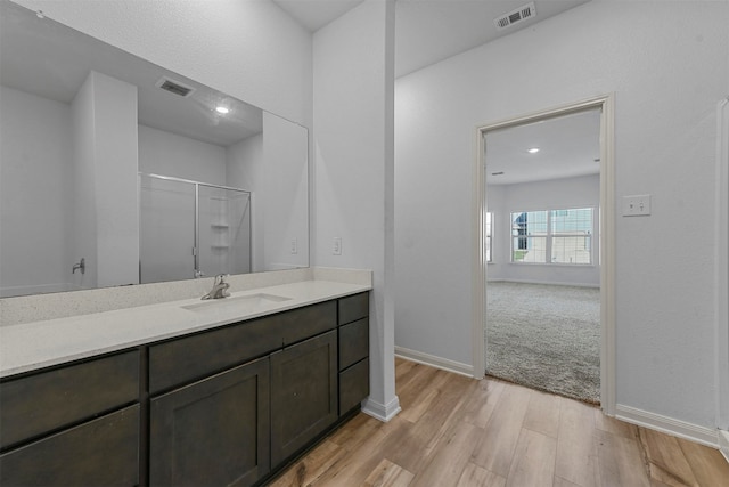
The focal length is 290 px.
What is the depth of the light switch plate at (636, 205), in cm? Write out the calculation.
Edges: (621, 205), (650, 205)
Real size ~ 18.1 cm
Apparent size = 650 - 621 = 29 px
Depth = focal length * real size / apparent size = 290 * 18.1 / 29 = 181.0 cm
